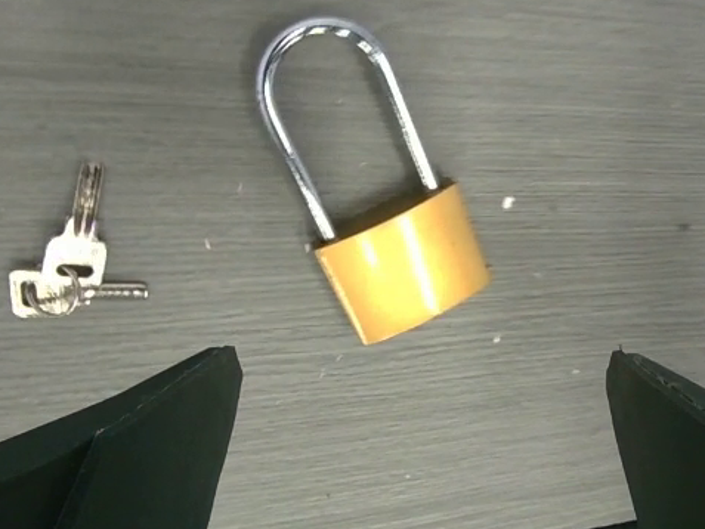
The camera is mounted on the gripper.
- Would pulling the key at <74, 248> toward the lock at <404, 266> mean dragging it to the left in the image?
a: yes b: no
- b
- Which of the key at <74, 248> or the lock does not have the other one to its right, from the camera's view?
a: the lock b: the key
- a
